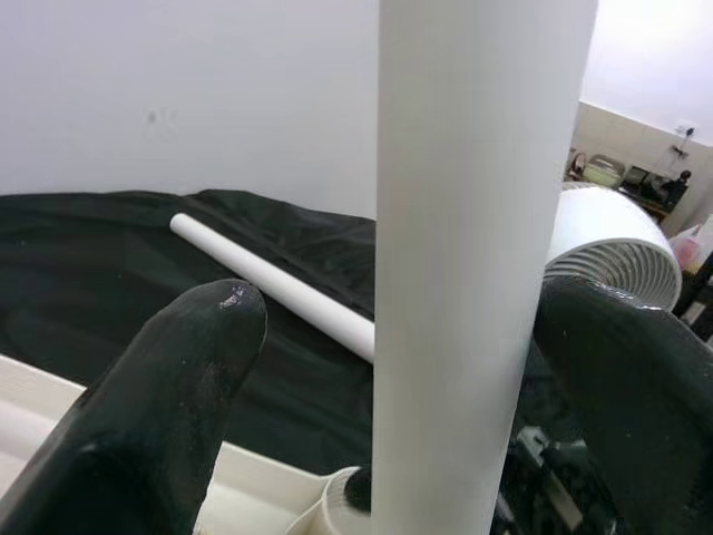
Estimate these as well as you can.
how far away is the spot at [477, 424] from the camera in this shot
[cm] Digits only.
9.2

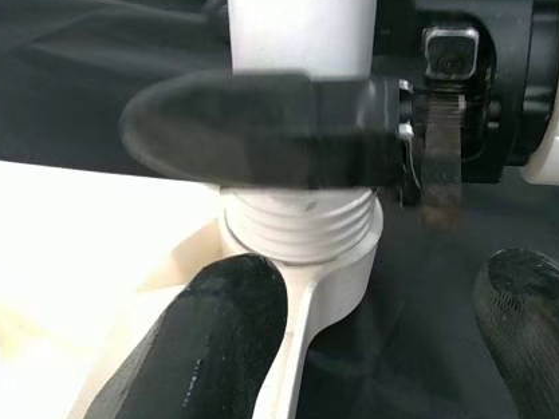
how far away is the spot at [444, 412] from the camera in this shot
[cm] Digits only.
17.7

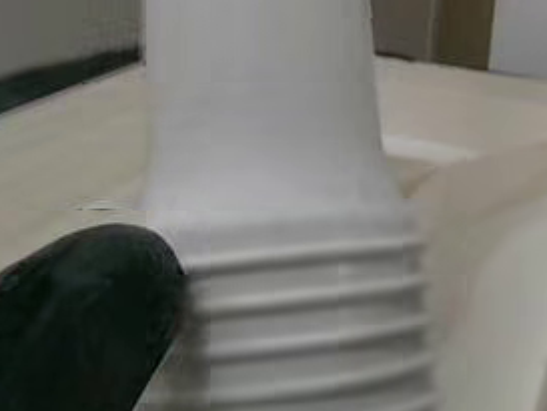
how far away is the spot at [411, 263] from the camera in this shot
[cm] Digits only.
10.5

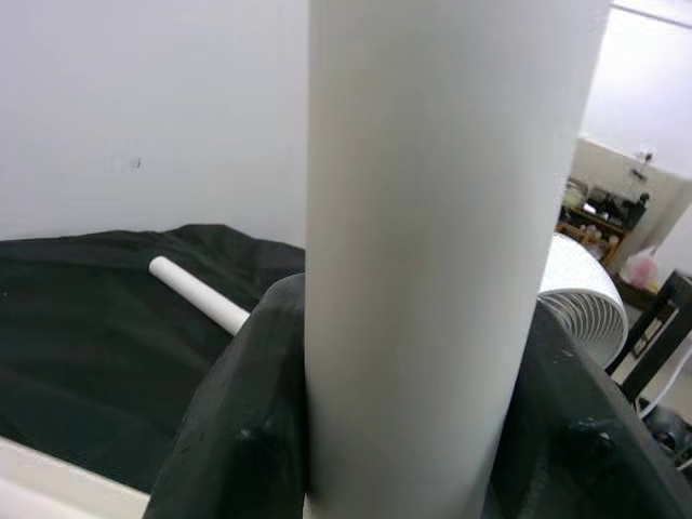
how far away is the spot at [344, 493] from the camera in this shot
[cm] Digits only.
6.4

